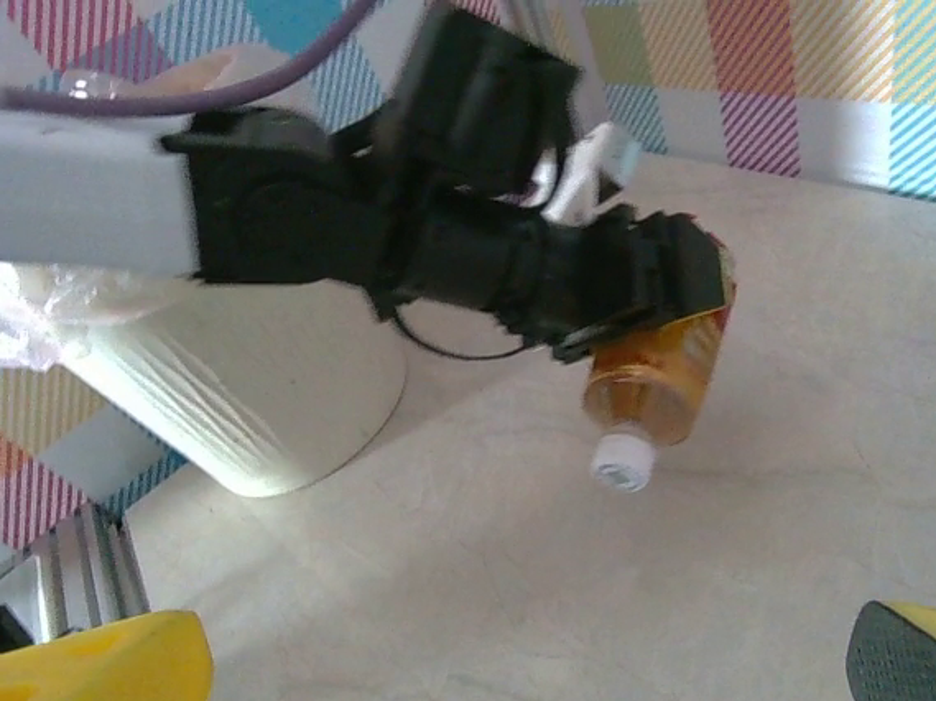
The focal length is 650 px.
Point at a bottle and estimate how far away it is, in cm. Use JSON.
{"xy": [648, 379], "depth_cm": 34.3}
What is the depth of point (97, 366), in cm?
45.7
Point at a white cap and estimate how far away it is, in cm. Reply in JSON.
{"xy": [622, 461], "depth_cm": 35.2}
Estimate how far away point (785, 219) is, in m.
0.591
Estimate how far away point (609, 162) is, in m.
0.371
